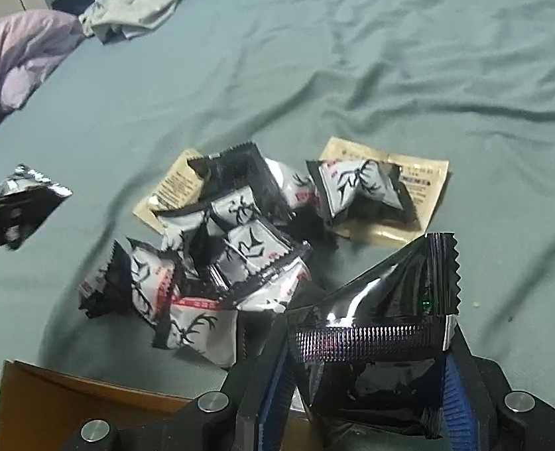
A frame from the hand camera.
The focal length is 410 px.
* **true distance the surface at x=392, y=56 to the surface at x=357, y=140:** 12.4cm
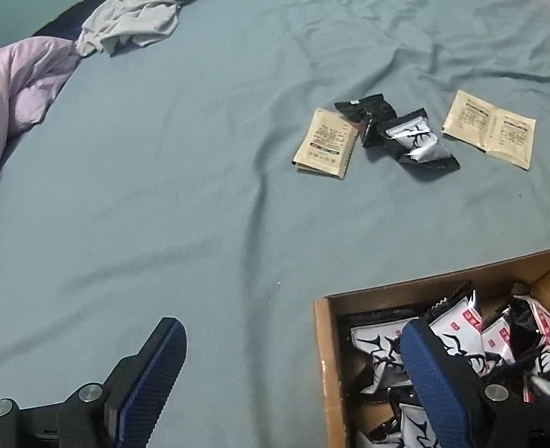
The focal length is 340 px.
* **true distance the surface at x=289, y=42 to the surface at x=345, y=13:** 12.5cm
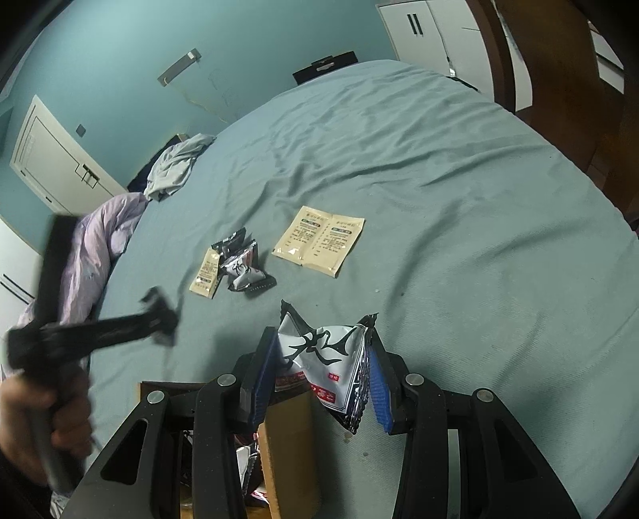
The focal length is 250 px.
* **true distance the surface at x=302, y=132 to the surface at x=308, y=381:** 48.6cm
